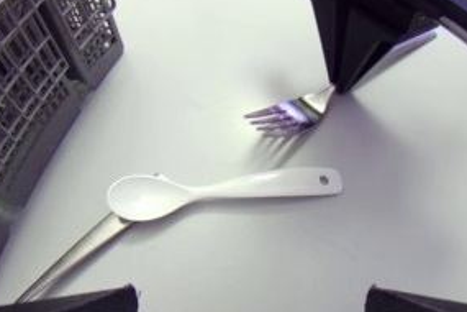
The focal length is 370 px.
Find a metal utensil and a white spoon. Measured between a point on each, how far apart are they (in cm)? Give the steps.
Metal utensil: pixel (294, 115), depth ≈ 22.1 cm
White spoon: pixel (145, 197), depth ≈ 19.8 cm
Gap in the image plane ≈ 9.8 cm
Depth gap = 22.1 - 19.8 = 2.3 cm
Total distance = √(gap in the image plane² + depth gap²) = √(9.8² + 2.3²) = 10.1 cm
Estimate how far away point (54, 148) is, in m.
0.22
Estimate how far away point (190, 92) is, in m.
0.24
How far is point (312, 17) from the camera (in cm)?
27.1
